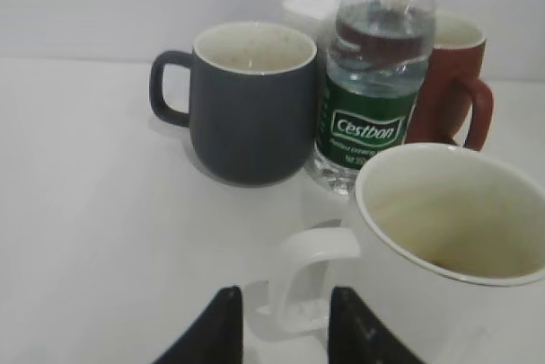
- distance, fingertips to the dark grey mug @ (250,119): 16.8 cm
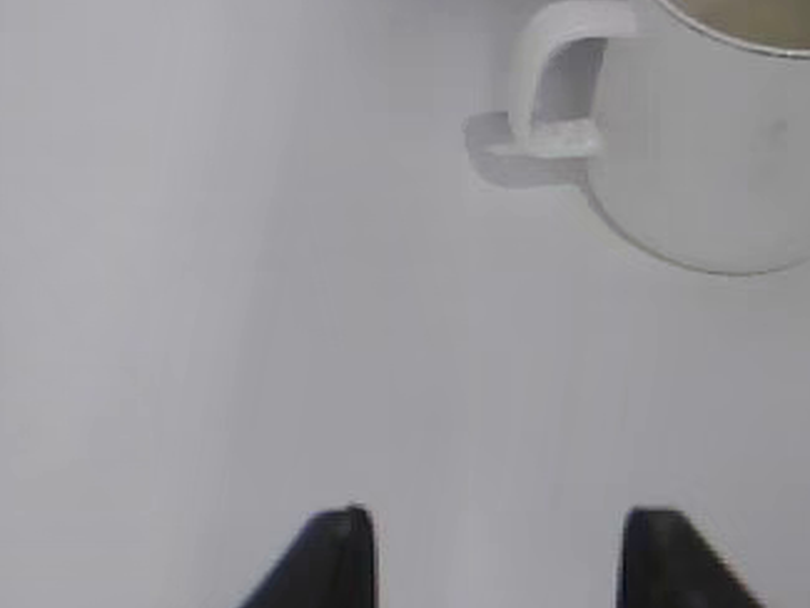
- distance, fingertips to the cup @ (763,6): 31.4 cm
